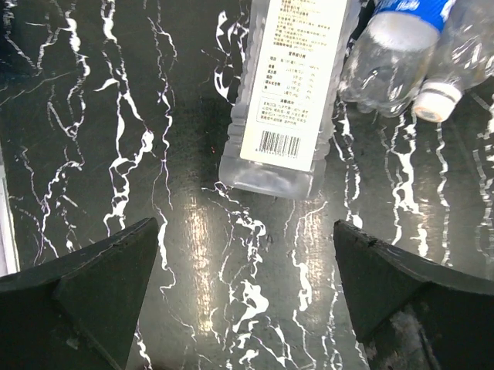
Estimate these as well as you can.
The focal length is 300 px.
To fit around the white cap @ [434, 104], the fingers should spread 3 cm.
Taking depth into account, the bottle @ [280, 130] and the white cap @ [434, 104] are 14 cm apart.
Looking through the camera, the white cap @ [434, 104] is about 25 cm away.
In camera coordinates, the bottle @ [280, 130] has a depth of 21 cm.
